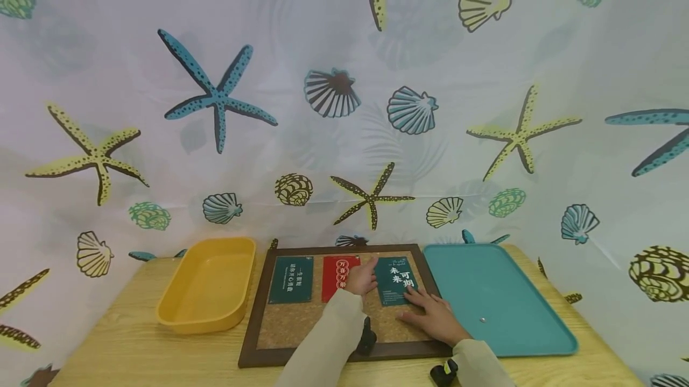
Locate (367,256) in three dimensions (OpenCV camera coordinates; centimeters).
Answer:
(6.2, 18.1, 69.1)

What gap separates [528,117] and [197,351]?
2.610 ft

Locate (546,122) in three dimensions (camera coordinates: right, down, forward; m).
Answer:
(0.397, -0.152, 0.527)

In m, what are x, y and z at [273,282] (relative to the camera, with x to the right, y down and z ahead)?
(-0.160, 0.227, 0.620)

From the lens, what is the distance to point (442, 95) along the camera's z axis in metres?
0.49

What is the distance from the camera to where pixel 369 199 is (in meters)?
0.62

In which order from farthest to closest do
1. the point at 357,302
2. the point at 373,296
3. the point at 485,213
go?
the point at 485,213, the point at 373,296, the point at 357,302

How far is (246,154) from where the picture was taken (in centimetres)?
53.0

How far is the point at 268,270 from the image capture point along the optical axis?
2.132ft

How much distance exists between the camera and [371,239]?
2.326 feet

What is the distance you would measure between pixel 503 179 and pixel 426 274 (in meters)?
0.30

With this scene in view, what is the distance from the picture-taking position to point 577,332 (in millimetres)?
518

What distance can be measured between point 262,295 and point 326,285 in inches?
5.55

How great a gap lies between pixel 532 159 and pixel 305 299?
1.936ft

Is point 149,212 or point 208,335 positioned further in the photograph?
point 149,212

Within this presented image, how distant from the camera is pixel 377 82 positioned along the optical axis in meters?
0.46

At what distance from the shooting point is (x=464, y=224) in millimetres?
697

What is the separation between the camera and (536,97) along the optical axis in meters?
0.49

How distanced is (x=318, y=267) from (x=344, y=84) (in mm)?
457

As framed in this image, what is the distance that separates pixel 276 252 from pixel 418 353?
0.41 meters

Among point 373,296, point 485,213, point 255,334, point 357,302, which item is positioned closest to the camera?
point 357,302

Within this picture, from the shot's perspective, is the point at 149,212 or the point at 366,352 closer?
the point at 366,352

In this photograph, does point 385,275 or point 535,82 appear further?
point 385,275
